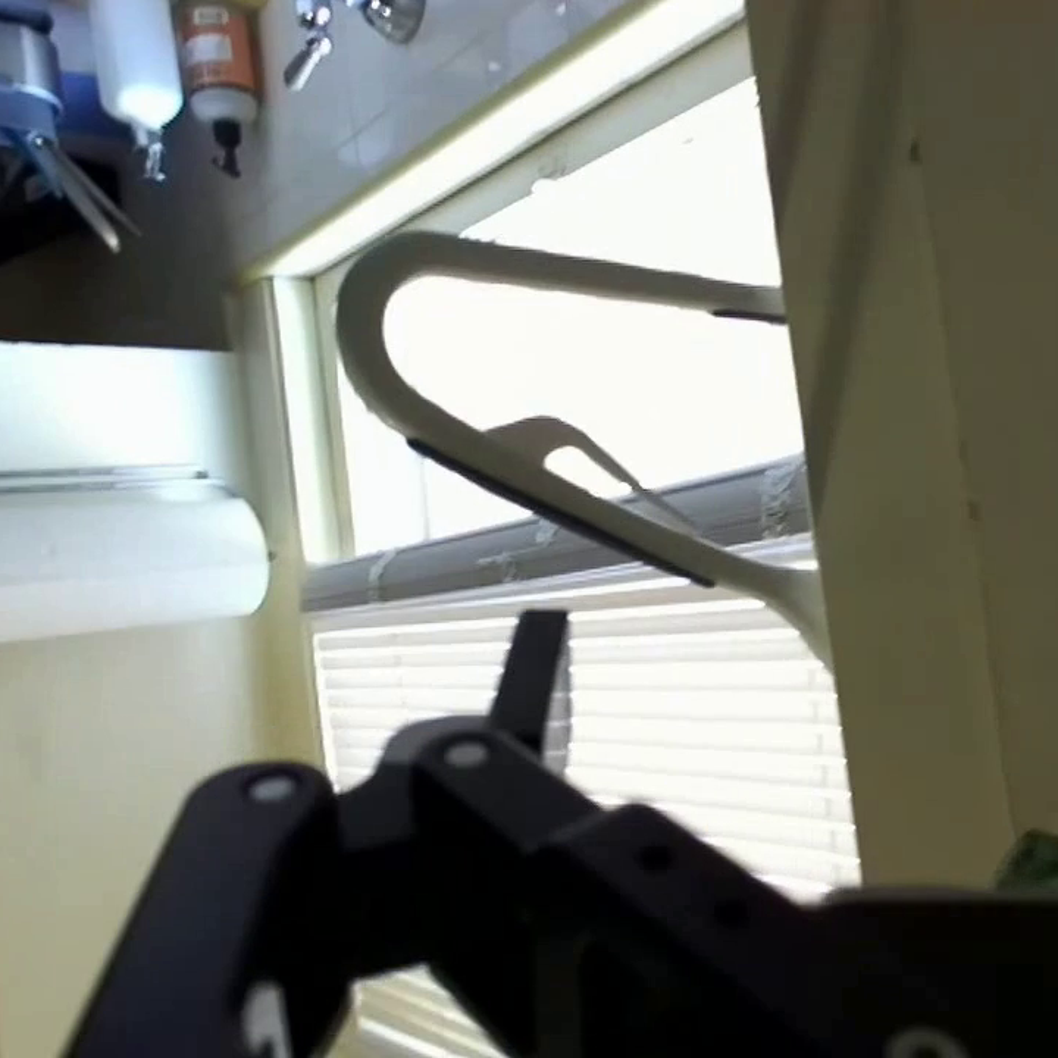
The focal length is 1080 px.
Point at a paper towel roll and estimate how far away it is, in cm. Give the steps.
Pixel: (65, 567)
Edges: (92, 503), (105, 630)
Apparent span = √((105 − 92)² + (630 − 503)²) = 128 px
Actual span ≈ 13.0 cm
Depth = focal length × actual span ÷ apparent span = 1080 × 13.0 ÷ 128 = 109.7 cm
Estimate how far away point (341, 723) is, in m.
1.203
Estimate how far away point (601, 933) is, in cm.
8.7
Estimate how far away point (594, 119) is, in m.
0.902
